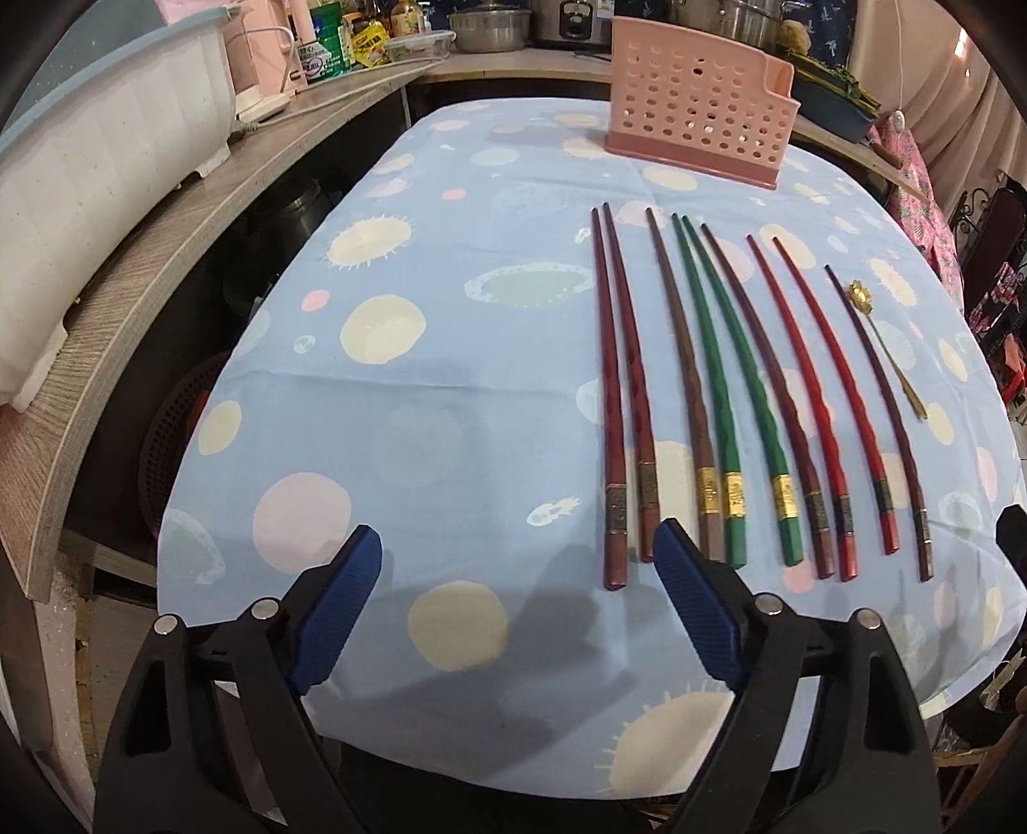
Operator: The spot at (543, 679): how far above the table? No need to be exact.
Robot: 0 millimetres
